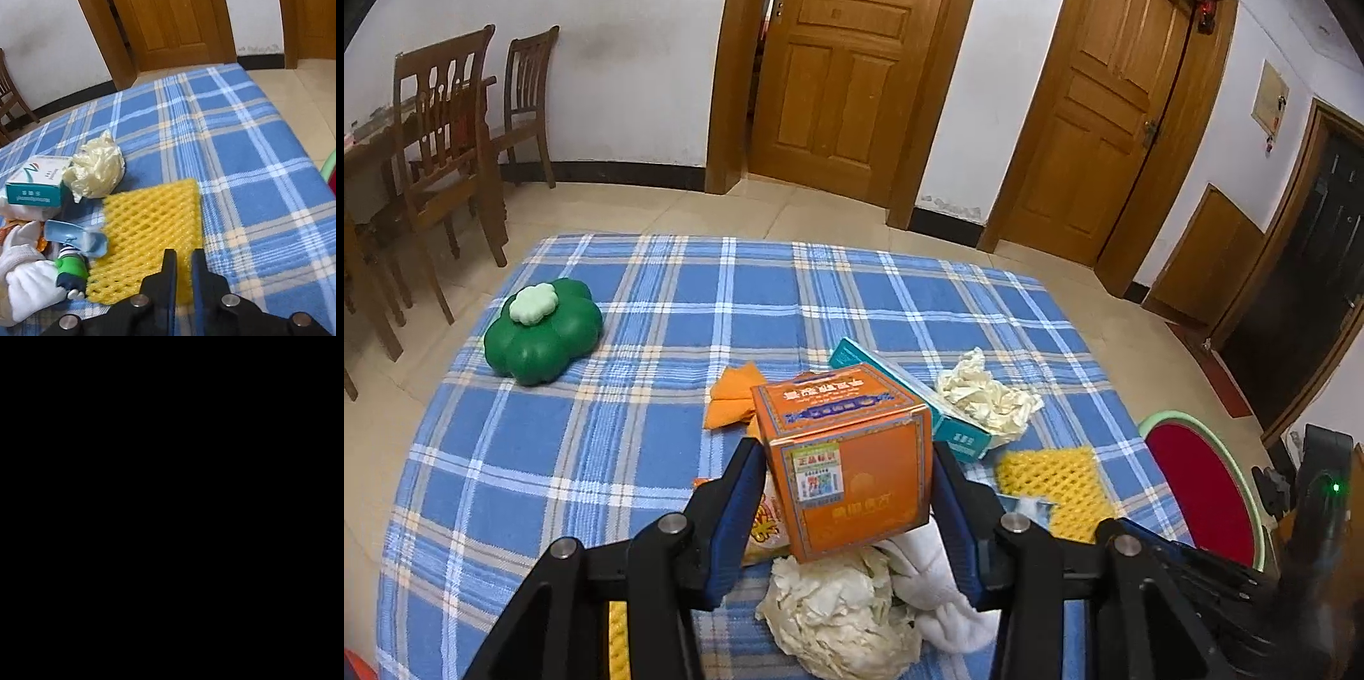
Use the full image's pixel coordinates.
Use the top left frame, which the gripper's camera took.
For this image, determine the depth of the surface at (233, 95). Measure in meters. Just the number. 0.268
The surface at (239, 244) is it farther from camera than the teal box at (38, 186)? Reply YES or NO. NO.
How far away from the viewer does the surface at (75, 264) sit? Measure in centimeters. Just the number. 14.0
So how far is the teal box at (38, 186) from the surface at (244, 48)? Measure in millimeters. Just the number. 1686
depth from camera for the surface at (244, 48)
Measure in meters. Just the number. 1.449
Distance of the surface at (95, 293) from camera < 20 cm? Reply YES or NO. YES.
